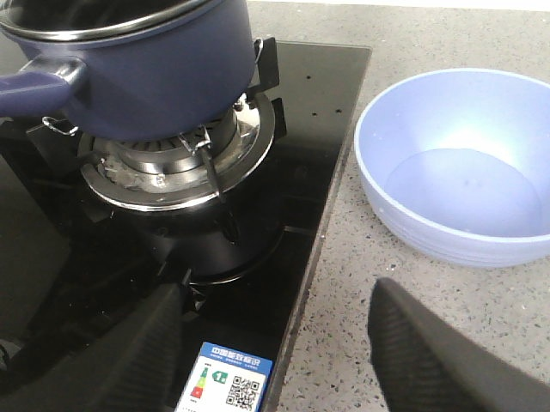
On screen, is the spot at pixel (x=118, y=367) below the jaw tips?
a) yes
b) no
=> a)
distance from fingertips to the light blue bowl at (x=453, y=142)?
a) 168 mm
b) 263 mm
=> b)
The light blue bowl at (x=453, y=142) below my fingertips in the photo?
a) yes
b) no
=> b)
